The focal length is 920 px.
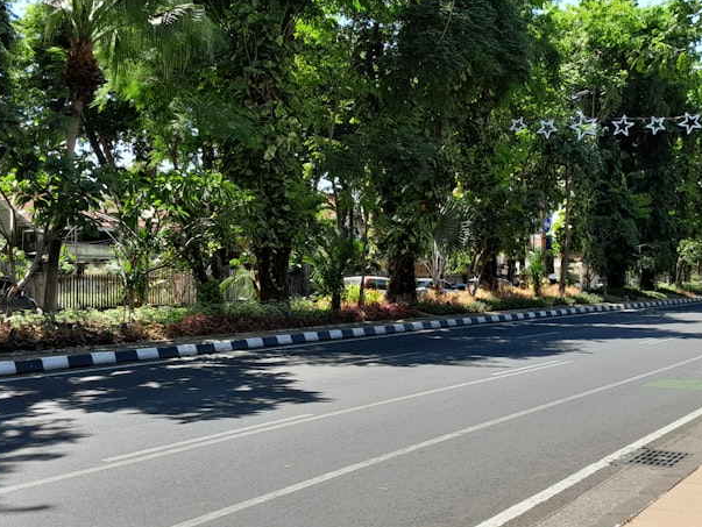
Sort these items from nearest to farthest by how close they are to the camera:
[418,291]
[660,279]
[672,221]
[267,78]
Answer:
[267,78] → [418,291] → [672,221] → [660,279]

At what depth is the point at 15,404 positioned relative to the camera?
10.5m

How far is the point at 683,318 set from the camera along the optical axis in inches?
1123

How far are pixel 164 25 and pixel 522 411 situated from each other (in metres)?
11.6

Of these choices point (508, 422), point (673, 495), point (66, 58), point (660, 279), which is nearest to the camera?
point (673, 495)

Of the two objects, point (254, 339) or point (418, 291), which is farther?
point (418, 291)

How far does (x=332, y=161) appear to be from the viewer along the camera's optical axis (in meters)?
23.7

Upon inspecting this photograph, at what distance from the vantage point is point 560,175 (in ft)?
116

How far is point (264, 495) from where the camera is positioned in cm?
642

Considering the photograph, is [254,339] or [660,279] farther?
[660,279]

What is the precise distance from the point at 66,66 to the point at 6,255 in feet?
13.1

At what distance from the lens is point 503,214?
3071 centimetres

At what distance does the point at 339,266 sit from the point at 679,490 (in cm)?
1794

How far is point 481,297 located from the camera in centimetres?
3182

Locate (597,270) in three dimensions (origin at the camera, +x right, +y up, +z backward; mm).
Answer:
(11501, -322, -42496)

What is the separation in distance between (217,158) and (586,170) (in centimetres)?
1707

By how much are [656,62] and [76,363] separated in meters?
9.85

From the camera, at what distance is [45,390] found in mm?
11770

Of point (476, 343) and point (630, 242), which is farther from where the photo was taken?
point (630, 242)

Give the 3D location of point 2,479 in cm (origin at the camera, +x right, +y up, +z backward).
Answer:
(-256, -159, -680)

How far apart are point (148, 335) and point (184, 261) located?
2.63 metres

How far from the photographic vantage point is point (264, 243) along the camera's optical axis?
73.2 ft

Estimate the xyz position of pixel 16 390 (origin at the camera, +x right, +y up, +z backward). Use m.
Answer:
(-4.26, -1.62, -11.77)
